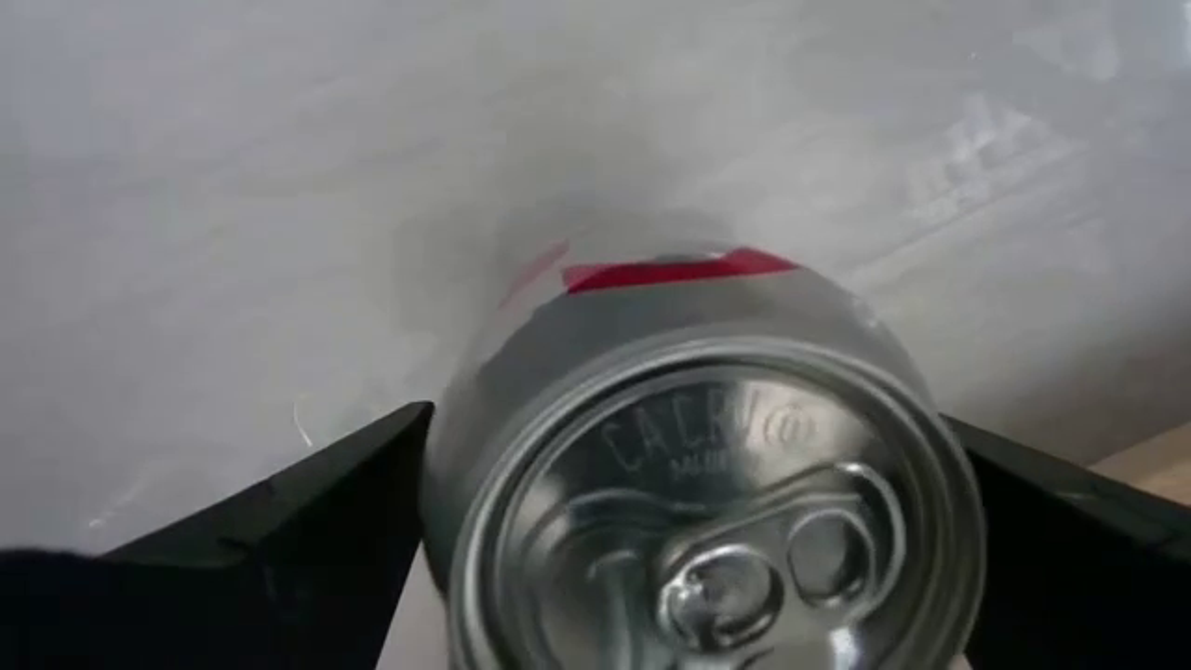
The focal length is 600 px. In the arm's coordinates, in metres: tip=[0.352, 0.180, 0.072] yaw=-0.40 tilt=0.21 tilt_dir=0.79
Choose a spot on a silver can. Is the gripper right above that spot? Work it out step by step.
Silver can: pixel (700, 501)
Spot straight below the gripper: (648, 439)
Offset right in the image ≈ -0.002 m
Offset up in the image ≈ 0.008 m (measured in the arm's xy plane; from this camera angle, the point appears below the landing spot)
Image right, in the arm's axes = (cos(yaw), sin(yaw)) = (cos(-0.40), sin(-0.40)) = (0.921, -0.389)
Image up, in the arm's axes = (-sin(yaw), cos(yaw)) = (0.389, 0.921)
Move = offset right * image right + offset up * image up = -0.002 * (0.921, -0.389) + 0.008 * (0.389, 0.921) = (0.001, 0.008) m
Goal = tip + move = (0.352, 0.180) + (0.001, 0.008) = (0.353, 0.188) m
Distance to move = sqrt(0.001^2 + 0.008^2) = 0.008 m
Lined up (within 0.02 m)? 0.008 < 0.02, so yes
